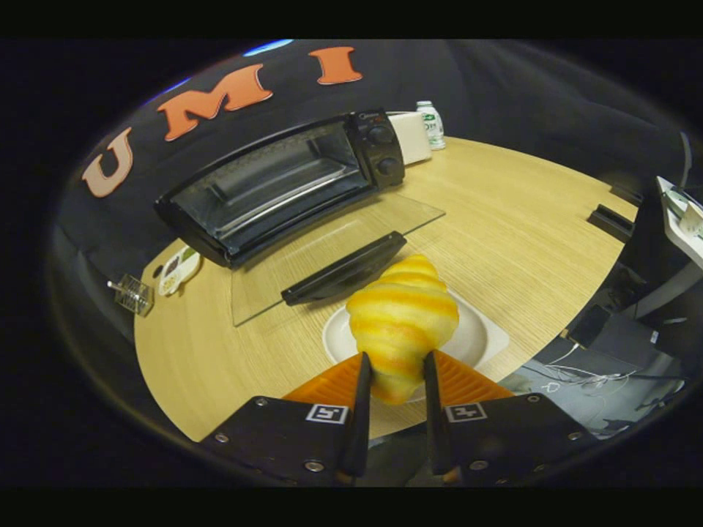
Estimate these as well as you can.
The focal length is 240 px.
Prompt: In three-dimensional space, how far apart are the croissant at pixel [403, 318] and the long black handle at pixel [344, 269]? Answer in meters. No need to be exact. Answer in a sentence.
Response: Measured in 3D, the distance from the croissant at pixel [403, 318] to the long black handle at pixel [344, 269] is 0.12 meters.

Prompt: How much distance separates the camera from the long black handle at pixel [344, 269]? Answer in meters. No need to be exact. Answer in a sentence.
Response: Measured from the camera, the long black handle at pixel [344, 269] is 0.24 meters away.

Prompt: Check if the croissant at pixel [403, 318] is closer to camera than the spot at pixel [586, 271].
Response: yes

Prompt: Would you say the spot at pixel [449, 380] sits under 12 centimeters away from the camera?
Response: yes

